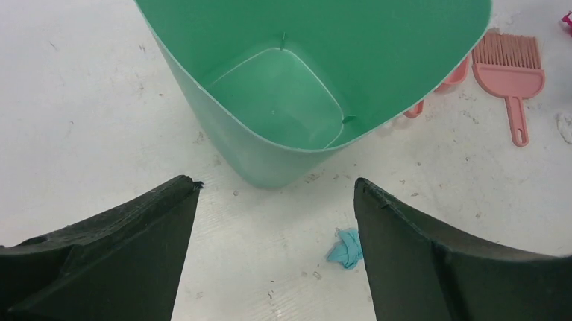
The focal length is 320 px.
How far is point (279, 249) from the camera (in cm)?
40.4
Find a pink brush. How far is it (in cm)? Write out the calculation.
Location: (506, 54)
Opposite edges: (499, 34), (526, 144)
Size in pixels = sqrt((526 - 499)**2 + (144 - 34)**2) = 113 px
Real size ~ 18.8 cm
Distance = focal length * real size / size in pixels = 320 * 18.8 / 113 = 53.2 cm
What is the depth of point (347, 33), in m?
0.37
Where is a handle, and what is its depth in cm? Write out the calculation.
Location: (514, 105)
Opposite edges: (513, 96), (521, 146)
Size in pixels = sqrt((521 - 513)**2 + (146 - 96)**2) = 51 px
Real size ~ 8.0 cm
Distance = focal length * real size / size in pixels = 320 * 8.0 / 51 = 50.2 cm
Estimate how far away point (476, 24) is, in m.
0.21
